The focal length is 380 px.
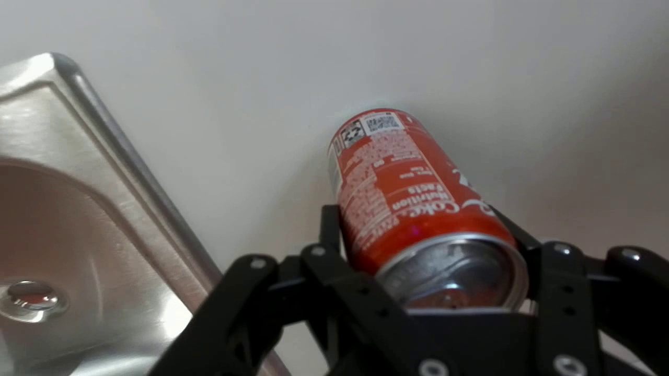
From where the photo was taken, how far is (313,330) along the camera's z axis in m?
0.12

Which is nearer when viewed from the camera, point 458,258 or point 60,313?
point 458,258

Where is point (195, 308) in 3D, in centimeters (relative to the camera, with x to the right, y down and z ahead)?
(-9.8, 8.3, 26.4)

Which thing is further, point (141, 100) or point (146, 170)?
point (146, 170)

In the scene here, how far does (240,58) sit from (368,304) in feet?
0.44

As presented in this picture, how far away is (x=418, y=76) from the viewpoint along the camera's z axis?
19.8 centimetres

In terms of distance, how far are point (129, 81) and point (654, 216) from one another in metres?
0.38

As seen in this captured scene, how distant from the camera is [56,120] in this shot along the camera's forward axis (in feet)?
0.58

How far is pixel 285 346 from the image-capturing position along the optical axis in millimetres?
324

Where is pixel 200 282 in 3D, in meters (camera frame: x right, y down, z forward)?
(-0.089, 0.061, 0.249)

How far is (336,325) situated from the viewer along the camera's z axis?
4.05 inches

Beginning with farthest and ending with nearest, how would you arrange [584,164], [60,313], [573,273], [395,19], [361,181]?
[60,313]
[584,164]
[395,19]
[361,181]
[573,273]

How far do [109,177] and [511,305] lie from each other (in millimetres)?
195

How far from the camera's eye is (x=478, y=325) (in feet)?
0.31

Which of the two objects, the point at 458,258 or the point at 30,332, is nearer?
the point at 458,258

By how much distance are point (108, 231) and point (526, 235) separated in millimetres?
326

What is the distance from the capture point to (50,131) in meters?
0.18

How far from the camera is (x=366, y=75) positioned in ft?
0.63

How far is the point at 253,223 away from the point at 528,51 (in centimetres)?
18.1

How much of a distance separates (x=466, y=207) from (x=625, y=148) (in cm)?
19.8

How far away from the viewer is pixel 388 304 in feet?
0.30

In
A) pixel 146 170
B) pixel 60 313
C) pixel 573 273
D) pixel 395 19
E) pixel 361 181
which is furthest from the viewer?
pixel 60 313

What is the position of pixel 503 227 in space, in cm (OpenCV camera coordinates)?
(5.4, 1.2, 12.5)
